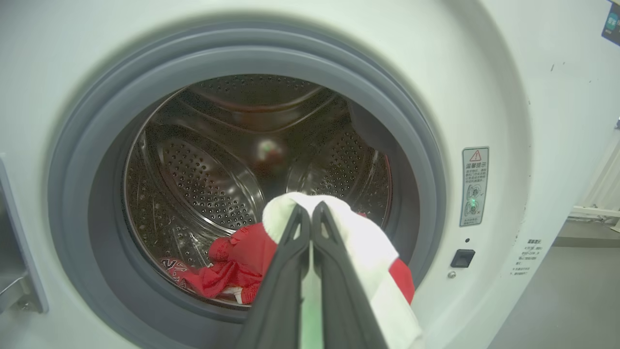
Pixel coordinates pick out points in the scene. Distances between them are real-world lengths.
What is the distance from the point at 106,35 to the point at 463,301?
0.338 m

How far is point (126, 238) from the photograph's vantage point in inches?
8.85

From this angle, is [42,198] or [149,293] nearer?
[42,198]

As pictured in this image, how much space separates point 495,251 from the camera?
0.201m

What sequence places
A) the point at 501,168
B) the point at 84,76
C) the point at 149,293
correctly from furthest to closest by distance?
the point at 149,293, the point at 501,168, the point at 84,76

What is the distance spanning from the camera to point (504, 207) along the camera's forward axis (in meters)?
0.184

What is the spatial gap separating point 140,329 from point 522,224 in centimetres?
34.5

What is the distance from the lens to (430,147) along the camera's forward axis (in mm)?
156

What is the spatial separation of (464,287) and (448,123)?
16.0cm

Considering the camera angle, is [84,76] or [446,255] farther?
[446,255]

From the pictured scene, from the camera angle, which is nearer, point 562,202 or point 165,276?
point 562,202

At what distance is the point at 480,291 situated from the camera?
21.6 cm

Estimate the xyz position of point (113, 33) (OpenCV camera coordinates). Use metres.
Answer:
(-0.102, -0.071, 0.119)

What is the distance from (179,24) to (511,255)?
29.9 cm

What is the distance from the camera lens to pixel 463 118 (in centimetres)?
15.7

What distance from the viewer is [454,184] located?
0.571 feet

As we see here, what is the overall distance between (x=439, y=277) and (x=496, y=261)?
5.3 cm

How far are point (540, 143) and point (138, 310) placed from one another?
0.361 m

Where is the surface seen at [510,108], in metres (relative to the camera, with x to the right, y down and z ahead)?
(0.137, -0.041, 0.153)

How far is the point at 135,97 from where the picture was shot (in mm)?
129

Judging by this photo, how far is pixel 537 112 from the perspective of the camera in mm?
151

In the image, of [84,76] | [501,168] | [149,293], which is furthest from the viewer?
[149,293]

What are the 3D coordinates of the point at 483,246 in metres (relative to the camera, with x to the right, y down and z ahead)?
(0.152, 0.067, 0.198)
